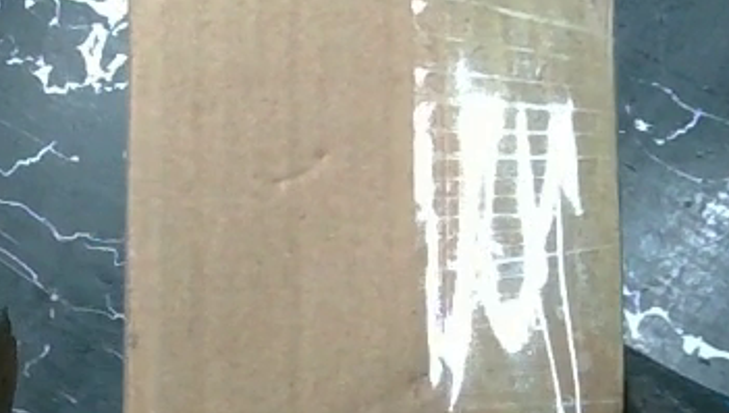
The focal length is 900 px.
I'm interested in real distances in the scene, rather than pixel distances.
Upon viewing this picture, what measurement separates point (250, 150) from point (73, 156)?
0.211 m

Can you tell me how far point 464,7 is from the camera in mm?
113

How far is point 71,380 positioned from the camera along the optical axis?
29.5 centimetres

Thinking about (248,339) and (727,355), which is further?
(727,355)

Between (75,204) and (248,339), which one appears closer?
(248,339)

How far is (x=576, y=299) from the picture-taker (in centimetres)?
11.2

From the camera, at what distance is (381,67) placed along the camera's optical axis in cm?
11.1

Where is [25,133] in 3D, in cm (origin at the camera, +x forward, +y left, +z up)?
(30.2, 11.7, 2.5)

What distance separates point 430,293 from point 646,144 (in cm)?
19.9

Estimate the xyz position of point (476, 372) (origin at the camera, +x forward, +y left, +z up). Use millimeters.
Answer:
(110, -13, -20)

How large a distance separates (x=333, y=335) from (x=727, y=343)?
0.213 meters

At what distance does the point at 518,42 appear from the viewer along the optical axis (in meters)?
0.113

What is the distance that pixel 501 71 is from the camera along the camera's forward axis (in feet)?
0.370

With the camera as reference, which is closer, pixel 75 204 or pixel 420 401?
pixel 420 401

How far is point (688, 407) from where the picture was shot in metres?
0.103

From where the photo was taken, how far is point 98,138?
11.82 inches

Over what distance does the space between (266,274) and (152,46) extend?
3.1cm

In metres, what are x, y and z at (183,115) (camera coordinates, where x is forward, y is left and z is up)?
(0.107, 0.022, 0.011)

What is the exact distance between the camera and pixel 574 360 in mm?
112

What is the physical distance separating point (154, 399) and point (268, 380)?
14 mm

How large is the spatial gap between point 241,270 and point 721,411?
0.057 m
